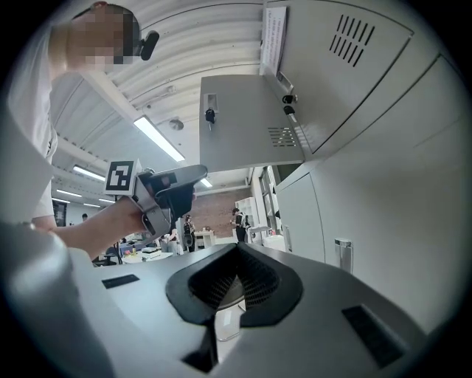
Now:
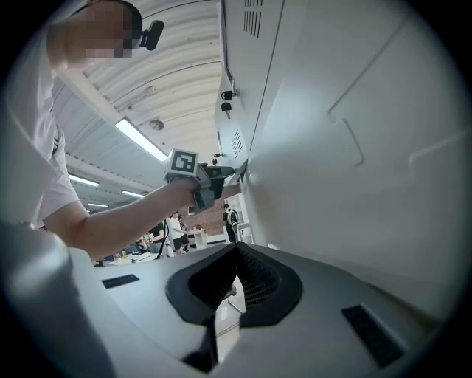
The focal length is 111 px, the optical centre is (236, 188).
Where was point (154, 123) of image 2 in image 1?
[174, 123]
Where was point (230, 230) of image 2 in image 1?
[242, 233]
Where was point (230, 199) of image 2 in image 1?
[241, 202]
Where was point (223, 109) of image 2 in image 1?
[286, 112]
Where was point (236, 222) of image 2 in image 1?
[248, 225]
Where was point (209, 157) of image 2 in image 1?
hidden
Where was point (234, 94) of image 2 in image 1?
[293, 99]
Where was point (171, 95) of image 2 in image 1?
[192, 96]
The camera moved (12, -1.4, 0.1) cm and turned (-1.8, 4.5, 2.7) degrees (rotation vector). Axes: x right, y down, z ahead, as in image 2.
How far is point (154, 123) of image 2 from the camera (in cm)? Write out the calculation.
Match in image 1: (174, 123)
Lens distortion: too large to triangulate
Depth ≈ 111.2 cm
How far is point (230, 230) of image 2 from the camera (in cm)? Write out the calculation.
Match in image 1: (242, 233)
Lens distortion: small
Corrected for the turn = (242, 233) rotated by (1.8, -4.5, -2.7) degrees = (235, 229)
Shift in x = 235 - 230 = 5 px, too small to triangulate
Depth ≈ 350.9 cm
